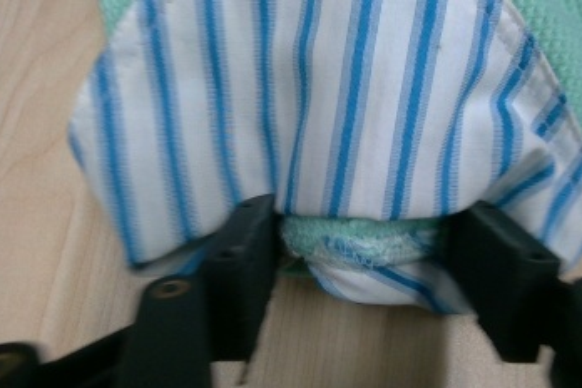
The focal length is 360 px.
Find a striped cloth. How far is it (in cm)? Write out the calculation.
Location: (377, 109)
Opposite edges: (71, 137), (579, 129)
Size in pixels = sqrt((579 - 71)^2 + (137 - 129)^2) = 508 px
Real size ≈ 11.7 cm
Depth = focal length * real size / size in pixels = 360 * 11.7 / 508 = 8.3 cm
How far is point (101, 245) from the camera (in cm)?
11.3
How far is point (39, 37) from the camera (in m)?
0.126
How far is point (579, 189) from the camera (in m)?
0.082
